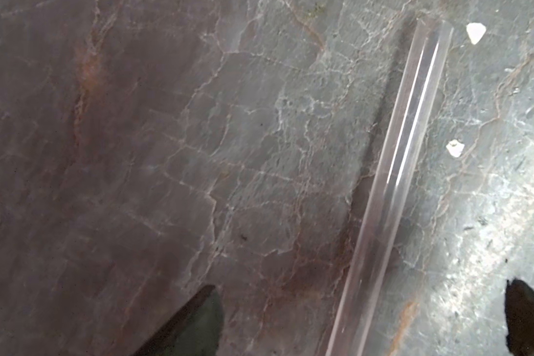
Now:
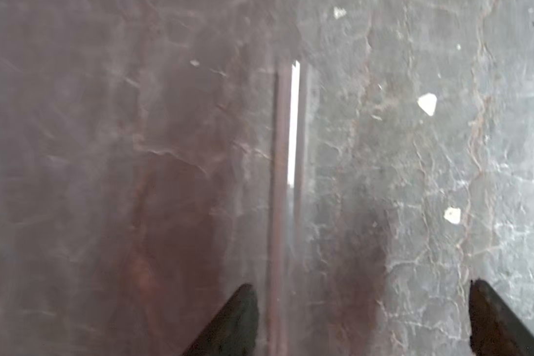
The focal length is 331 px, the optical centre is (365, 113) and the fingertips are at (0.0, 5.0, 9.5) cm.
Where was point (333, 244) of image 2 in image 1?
[324, 125]
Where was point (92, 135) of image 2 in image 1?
out of view
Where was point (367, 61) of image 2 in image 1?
out of view
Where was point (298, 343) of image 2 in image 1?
[245, 210]
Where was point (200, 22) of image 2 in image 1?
out of view
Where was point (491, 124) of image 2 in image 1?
[526, 79]
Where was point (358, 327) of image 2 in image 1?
[315, 217]
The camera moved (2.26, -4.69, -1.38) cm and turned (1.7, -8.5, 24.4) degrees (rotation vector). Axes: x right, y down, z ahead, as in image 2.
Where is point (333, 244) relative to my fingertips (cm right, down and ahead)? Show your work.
Same point in image 1: (324, 125)
Lens distortion: small, but non-square pixels can throw off triangulation
Estimated depth ~ 15.8 cm
Right of the camera ~ -1.5 cm
Down from the camera ~ 5.8 cm
From the fingertips = (right, down, depth) - fingertips = (-1.5, 5.8, 15.8) - (0.0, 5.0, 9.5) = (-1.5, 0.8, 6.3) cm
If I closed now, would that point be between the fingertips? no
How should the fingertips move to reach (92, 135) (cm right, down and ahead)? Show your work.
Same point in image 1: out of view, so can't triangulate
Estimated depth ~ 18.2 cm
Right of the camera = (x - centre x) * depth / focal length = (92 - 365) * 18.2 / 331 = -15.0 cm
Down from the camera = (y - centre y) * depth / focal length = (135 - 113) * 18.2 / 331 = 1.2 cm
From the fingertips = (right, down, depth) - fingertips = (-15.0, 1.2, 18.2) - (0.0, 5.0, 9.5) = (-15.0, -3.8, 8.7) cm
If I closed now, would that point be between the fingertips? no
